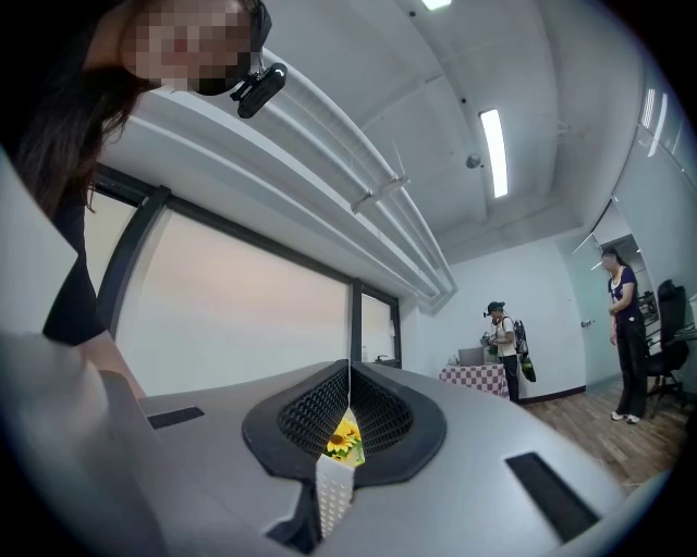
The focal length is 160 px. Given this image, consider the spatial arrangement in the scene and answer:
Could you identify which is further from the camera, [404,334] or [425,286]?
[425,286]

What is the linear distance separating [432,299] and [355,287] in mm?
1931

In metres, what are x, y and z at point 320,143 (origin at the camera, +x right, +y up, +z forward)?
(-0.151, 0.694, 0.692)

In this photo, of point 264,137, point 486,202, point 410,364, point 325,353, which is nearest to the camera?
point 264,137

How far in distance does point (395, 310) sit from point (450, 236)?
6.489 feet

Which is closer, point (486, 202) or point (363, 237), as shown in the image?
point (363, 237)

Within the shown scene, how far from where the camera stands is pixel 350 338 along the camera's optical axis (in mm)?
1525

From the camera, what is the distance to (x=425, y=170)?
6.167 feet

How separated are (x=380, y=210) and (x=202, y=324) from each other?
1.294 meters

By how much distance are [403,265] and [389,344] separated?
1.032 m

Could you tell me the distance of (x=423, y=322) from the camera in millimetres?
2410

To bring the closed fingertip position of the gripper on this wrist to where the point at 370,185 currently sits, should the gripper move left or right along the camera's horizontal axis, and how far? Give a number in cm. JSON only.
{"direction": "right", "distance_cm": 13.8}

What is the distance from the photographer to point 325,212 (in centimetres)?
113.4

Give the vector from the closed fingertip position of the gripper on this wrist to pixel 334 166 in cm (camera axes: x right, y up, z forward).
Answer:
(-7.8, 66.2, 68.3)

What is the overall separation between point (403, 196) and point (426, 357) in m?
2.216

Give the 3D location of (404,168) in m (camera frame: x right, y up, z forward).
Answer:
(0.698, 1.444, 1.843)

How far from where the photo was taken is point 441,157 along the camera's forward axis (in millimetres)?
1689

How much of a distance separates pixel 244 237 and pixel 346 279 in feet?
3.228

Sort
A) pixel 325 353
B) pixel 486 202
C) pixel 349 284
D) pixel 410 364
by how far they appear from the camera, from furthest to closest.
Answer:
1. pixel 486 202
2. pixel 410 364
3. pixel 349 284
4. pixel 325 353

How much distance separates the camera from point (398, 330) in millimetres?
2191

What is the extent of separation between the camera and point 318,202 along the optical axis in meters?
1.052

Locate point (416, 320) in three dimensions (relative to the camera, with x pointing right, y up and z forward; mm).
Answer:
(886, -551, 2096)

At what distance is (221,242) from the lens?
837 millimetres

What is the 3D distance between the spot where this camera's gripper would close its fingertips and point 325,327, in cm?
130.0

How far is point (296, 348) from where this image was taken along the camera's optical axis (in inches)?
43.06

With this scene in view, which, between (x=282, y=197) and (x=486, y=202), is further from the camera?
(x=486, y=202)

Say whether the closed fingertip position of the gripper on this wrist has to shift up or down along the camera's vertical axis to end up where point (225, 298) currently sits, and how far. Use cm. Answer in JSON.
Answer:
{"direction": "down", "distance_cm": 5.6}
